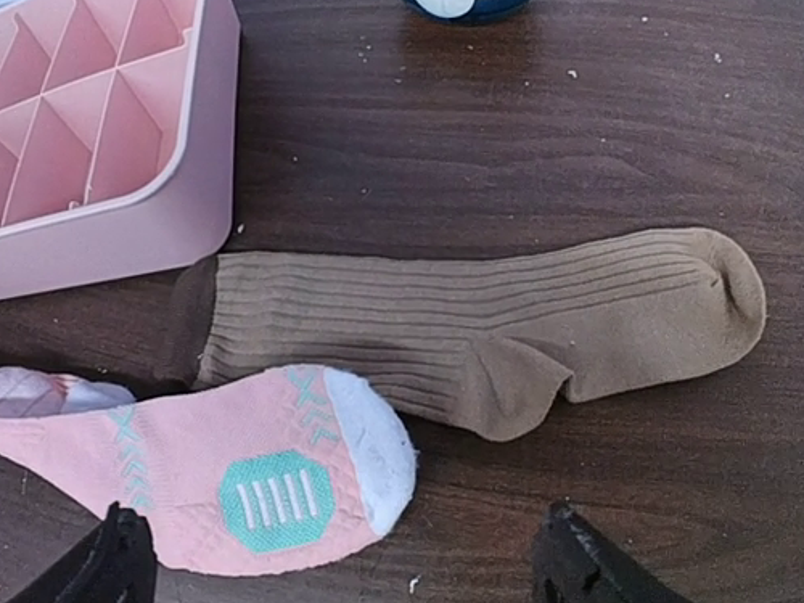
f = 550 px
If the robot picked up the pink tray at 53,148, would it need to carry it left or right to reach the sock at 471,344?

right

Will the fingertips stop short of the pink tray at 53,148 if the gripper is pushed forward 57 centimeters?

no

Looking at this image, if the gripper moves 8 centimeters forward, will the fingertips stop short of the sock?

yes

